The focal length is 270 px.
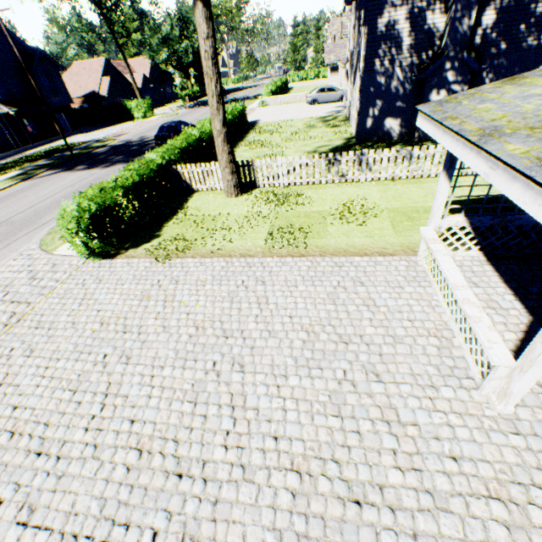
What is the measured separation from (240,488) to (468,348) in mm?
4416

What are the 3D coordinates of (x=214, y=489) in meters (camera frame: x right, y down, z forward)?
(-0.79, 3.05, 3.79)

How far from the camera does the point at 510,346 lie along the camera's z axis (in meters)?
4.94

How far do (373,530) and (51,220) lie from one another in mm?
15559

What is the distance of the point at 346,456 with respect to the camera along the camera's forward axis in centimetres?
391

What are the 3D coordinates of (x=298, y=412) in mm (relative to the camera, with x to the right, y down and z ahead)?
(454, 2339, 4469)

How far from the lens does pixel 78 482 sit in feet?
13.3

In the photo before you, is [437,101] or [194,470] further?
[437,101]

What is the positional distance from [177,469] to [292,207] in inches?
344

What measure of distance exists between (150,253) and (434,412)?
28.3ft

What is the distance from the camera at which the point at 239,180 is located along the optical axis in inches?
461

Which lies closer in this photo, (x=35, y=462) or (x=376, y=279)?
(x=35, y=462)

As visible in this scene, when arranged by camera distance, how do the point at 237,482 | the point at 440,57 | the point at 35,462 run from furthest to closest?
the point at 440,57 > the point at 35,462 > the point at 237,482

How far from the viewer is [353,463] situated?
3836 mm

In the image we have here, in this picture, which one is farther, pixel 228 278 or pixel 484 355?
pixel 228 278

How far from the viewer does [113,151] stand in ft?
76.4

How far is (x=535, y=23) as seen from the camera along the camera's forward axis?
12406 mm

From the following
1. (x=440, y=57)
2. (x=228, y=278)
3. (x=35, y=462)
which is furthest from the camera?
(x=440, y=57)

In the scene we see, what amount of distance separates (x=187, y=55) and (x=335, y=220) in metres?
58.8

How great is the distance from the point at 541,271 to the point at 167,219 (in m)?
11.7

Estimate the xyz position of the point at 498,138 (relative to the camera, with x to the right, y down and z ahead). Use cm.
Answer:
(283, -165, 338)

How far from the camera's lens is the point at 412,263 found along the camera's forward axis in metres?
7.07

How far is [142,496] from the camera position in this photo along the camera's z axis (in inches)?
150
